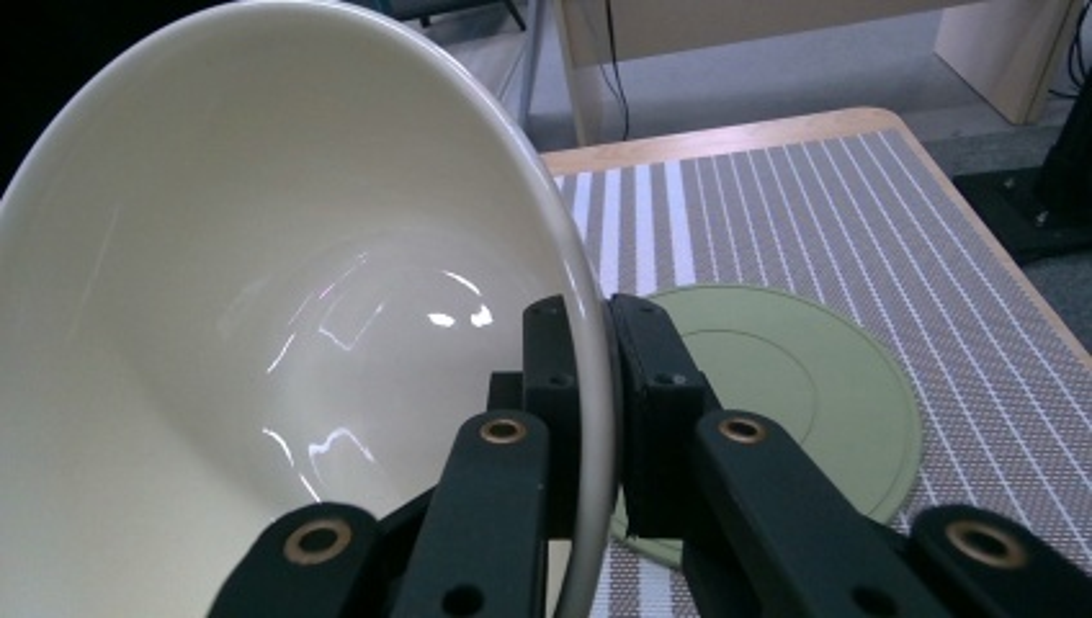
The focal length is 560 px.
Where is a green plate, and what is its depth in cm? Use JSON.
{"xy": [797, 366], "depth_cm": 26.2}
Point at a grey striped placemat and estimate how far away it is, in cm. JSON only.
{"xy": [825, 220], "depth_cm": 34.2}
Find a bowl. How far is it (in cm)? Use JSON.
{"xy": [289, 238], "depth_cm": 16.8}
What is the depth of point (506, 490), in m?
0.06
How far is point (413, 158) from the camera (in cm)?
13.7
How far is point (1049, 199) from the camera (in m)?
1.19
